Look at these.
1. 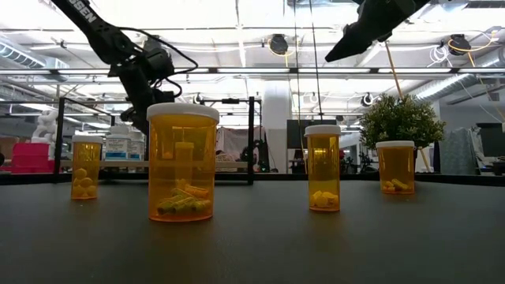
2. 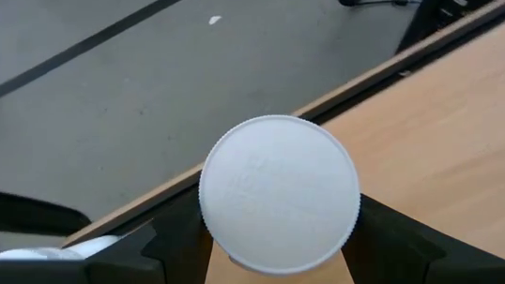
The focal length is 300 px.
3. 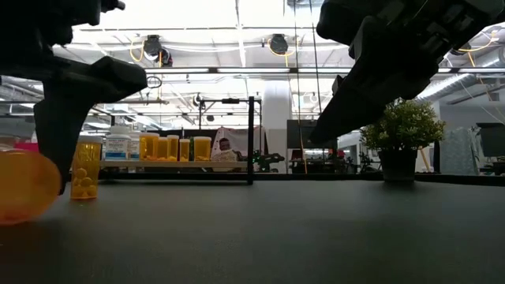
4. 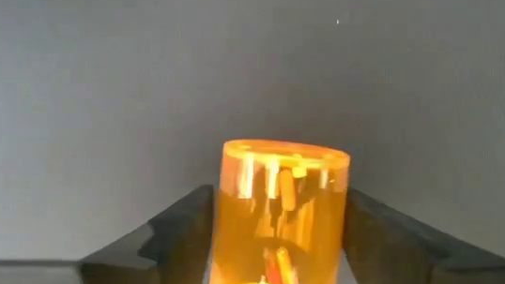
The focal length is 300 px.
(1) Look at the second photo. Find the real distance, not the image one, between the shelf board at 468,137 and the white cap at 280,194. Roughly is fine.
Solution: The actual distance between the shelf board at 468,137 and the white cap at 280,194 is close to 131 millimetres.
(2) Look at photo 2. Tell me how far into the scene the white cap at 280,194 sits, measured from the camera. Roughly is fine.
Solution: The white cap at 280,194 has a depth from the camera of 81 millimetres.
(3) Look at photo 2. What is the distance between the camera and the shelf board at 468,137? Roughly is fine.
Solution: The shelf board at 468,137 appears at a camera distance of 159 millimetres.
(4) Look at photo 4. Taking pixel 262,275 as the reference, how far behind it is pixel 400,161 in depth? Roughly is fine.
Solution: The additional distance from the camera to pixel 400,161, beyond pixel 262,275, is 30 millimetres.
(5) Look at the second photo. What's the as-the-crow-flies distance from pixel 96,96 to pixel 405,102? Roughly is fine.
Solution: The real-world distance between pixel 96,96 and pixel 405,102 is approximately 1380 millimetres.
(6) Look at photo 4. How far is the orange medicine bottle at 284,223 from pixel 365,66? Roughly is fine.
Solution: The distance of the orange medicine bottle at 284,223 from pixel 365,66 is about 65 millimetres.
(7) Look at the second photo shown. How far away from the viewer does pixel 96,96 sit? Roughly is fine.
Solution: The camera sees pixel 96,96 at a depth of 1304 millimetres.
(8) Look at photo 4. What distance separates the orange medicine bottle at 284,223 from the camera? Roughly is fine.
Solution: The camera is separated from the orange medicine bottle at 284,223 by 83 millimetres.
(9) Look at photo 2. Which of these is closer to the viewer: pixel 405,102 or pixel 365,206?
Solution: Of the two, pixel 405,102 and pixel 365,206, the one nearest the camera is pixel 365,206.
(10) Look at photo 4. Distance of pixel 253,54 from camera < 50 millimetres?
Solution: no
